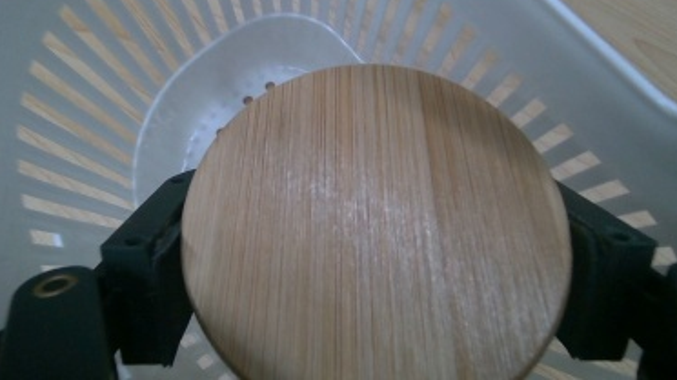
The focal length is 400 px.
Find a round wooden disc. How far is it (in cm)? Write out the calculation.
Pixel: (375, 255)
Edges: (184, 221), (565, 221)
Apparent span = 565 - 184 = 381 px
Physical span ≈ 6.5 cm
Depth = focal length × physical span / apparent span = 400 × 6.5 / 381 = 6.8 cm
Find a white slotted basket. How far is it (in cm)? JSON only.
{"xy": [110, 44], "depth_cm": 11.5}
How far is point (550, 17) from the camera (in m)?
0.07
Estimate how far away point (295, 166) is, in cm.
7.2
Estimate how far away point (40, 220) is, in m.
0.09
